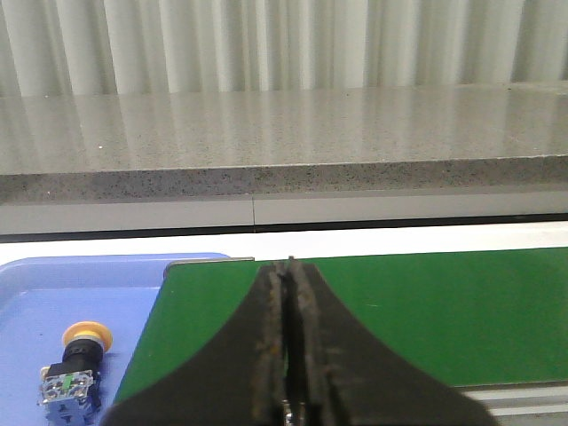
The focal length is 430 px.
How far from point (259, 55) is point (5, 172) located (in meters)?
0.616

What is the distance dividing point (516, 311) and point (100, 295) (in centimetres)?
38.1

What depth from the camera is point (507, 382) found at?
25.3cm

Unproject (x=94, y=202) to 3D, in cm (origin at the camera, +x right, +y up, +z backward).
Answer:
(-24.2, -1.2, -55.7)

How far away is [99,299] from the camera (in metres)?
0.447

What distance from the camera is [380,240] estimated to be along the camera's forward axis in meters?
0.536

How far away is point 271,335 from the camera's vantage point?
79 mm

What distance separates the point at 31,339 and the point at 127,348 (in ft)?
0.304

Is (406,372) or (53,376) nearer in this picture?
(406,372)

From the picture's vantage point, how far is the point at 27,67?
967mm

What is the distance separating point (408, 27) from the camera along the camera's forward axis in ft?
3.287

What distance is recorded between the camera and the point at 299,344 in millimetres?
86

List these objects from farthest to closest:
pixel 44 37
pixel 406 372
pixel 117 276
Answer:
pixel 44 37 → pixel 117 276 → pixel 406 372

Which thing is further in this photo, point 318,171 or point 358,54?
point 358,54

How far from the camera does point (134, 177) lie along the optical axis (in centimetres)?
54.3

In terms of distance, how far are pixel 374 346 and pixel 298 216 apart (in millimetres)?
505

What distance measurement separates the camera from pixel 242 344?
0.246ft

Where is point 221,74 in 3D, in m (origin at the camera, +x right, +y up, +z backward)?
(-0.147, 0.276, -1.010)

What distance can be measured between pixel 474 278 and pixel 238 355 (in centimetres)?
32.3

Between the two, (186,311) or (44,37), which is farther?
(44,37)

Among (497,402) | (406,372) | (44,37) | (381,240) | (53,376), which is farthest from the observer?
(44,37)

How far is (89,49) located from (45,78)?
0.120 m

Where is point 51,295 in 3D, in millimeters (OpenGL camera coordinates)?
(-242, -106, -455)
